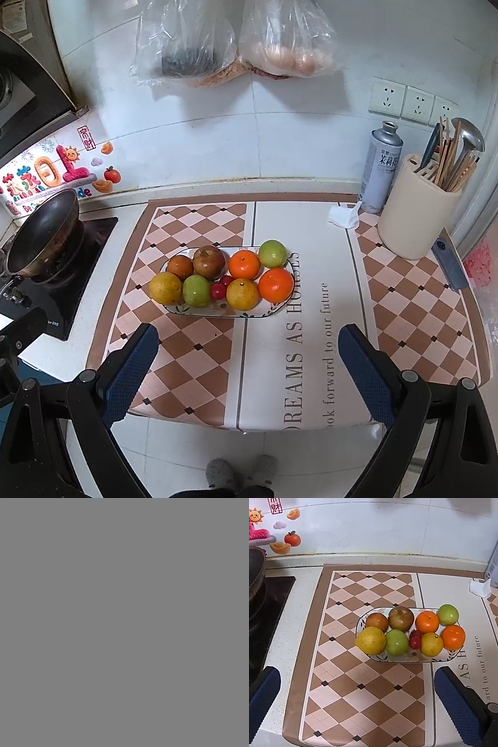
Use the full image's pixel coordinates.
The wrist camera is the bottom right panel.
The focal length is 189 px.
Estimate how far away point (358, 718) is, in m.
0.360
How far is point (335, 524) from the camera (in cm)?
55.1
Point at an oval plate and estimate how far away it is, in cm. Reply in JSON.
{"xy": [451, 655], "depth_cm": 41.1}
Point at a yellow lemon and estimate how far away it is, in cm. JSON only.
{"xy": [371, 640], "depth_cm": 39.0}
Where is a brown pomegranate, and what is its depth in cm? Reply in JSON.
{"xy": [401, 618], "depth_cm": 43.7}
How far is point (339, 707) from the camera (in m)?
0.378
